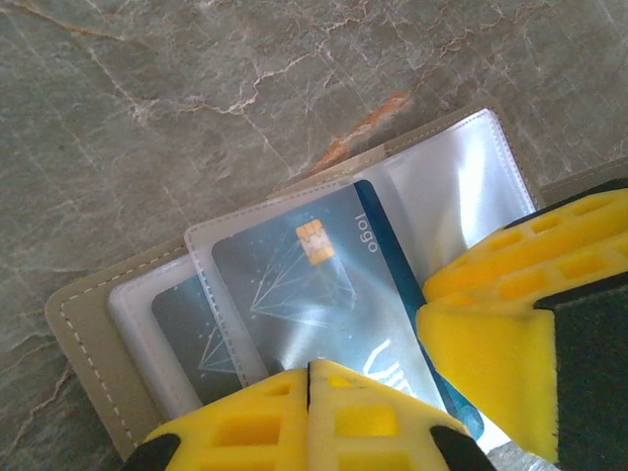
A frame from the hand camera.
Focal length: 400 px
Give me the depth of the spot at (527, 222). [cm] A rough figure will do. Close to 12 cm.
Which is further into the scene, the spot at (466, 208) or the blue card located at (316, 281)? The spot at (466, 208).
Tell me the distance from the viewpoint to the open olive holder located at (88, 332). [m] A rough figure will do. Around 0.09 m.
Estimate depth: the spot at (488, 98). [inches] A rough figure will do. The spot at (488, 98) sits about 6 in away.
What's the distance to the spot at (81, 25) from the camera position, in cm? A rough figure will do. Roughly 10 cm.
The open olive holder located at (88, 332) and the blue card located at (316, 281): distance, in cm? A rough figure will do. roughly 6 cm
